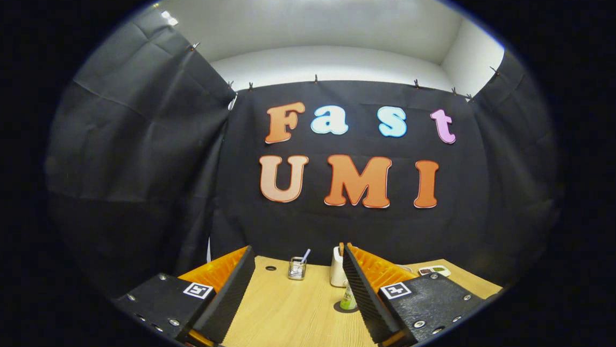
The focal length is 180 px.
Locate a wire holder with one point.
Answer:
(297, 268)

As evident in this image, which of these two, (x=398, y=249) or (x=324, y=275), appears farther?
(x=398, y=249)

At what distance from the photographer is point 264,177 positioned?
3.286ft

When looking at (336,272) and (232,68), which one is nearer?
(336,272)

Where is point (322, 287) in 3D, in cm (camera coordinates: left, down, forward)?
(-6.3, 51.2, 55.5)

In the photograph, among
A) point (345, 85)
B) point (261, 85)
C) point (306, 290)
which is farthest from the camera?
point (261, 85)

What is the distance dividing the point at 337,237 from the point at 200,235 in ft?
2.534

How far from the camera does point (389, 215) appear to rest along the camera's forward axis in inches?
33.18

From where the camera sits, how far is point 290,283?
580 millimetres

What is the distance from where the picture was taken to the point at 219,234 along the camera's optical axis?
3.021ft

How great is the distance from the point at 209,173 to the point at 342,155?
805 millimetres

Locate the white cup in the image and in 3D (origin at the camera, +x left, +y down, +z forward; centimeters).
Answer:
(336, 268), at (-11.3, 41.6, 57.9)

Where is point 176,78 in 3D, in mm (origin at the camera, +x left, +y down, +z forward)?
(729, -618, 637)

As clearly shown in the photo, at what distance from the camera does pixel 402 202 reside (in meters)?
0.850

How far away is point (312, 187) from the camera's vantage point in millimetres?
937

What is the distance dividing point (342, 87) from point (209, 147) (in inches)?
40.86

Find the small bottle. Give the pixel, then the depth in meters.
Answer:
(348, 299), 0.403 meters

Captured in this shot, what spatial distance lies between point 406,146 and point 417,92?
23.39 inches

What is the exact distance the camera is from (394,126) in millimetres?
968

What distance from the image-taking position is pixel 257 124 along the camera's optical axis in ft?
3.699
